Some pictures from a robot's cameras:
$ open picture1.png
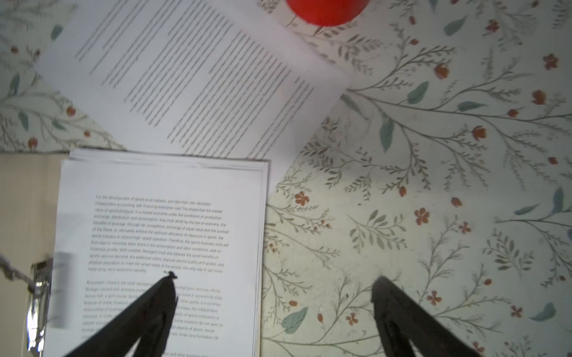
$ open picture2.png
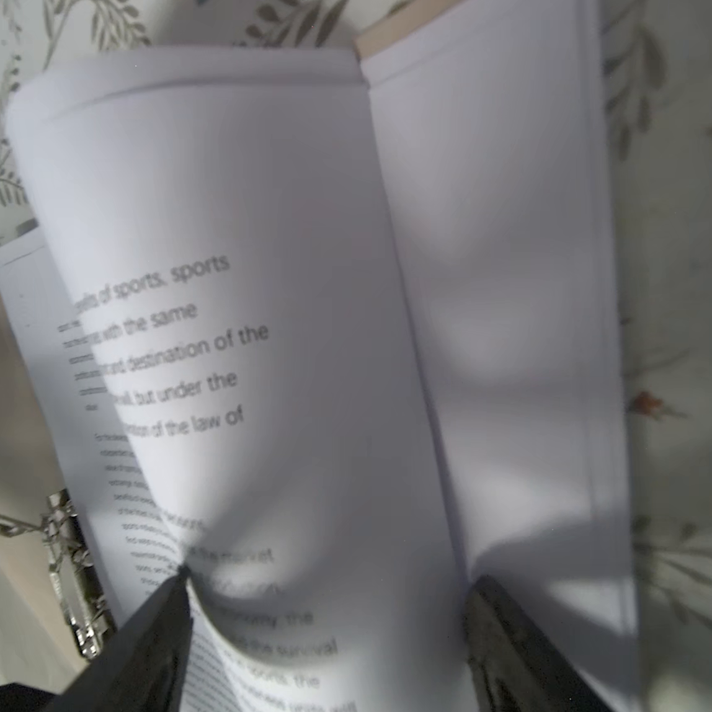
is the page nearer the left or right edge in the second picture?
right

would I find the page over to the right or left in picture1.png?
left

